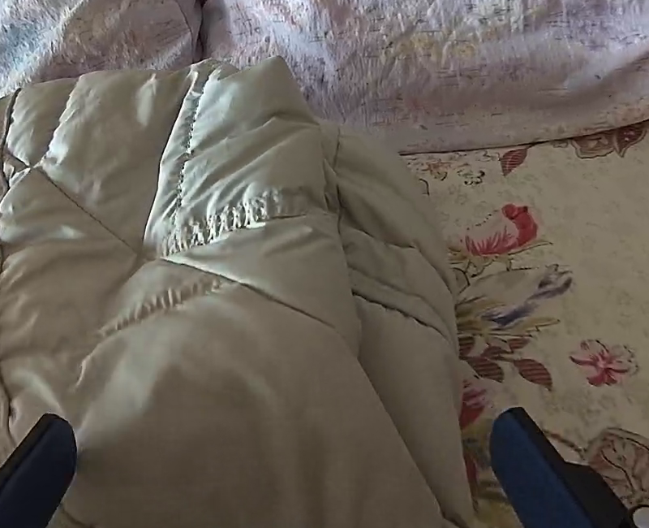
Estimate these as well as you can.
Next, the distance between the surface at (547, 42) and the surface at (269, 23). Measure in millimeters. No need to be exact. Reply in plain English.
Best guess: 185 mm.
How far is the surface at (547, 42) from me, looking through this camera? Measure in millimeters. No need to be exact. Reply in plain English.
It's roughly 277 mm from the lens.
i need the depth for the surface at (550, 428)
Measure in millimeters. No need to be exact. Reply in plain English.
Roughly 175 mm from the viewpoint.
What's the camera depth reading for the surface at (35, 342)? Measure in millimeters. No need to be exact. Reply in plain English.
About 136 mm from the camera.
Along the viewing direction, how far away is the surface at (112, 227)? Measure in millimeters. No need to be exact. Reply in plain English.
About 169 mm from the camera.
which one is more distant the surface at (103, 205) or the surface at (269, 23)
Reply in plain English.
The surface at (269, 23) is more distant.
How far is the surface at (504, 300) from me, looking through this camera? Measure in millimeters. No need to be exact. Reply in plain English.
It's about 223 mm away.
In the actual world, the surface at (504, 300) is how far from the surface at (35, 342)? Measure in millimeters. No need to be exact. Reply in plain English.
The distance is about 194 mm.
